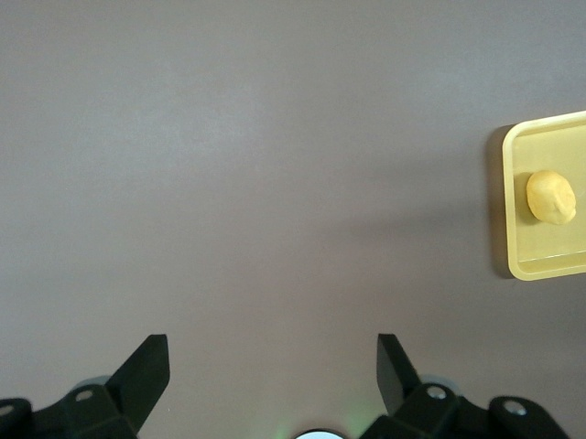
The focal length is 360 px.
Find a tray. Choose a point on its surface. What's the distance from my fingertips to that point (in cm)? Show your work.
Where the fingertips would meet: at (273, 357), depth: about 16.4 cm
Tray: at (544, 251), depth: about 60.0 cm
Ahead = object depth - fingertip depth = 60.0 - 16.4 = 43.6 cm
Right of the fingertips: about 43.4 cm
Down from the fingertips: about -1.5 cm
Total distance = sqrt(ahead^2 + right^2 + down^2) = sqrt(43.6^2 + 43.4^2 + (-1.5)^2) = 61.5 cm
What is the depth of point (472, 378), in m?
0.655
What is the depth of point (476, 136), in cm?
56.7
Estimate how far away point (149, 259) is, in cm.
63.6
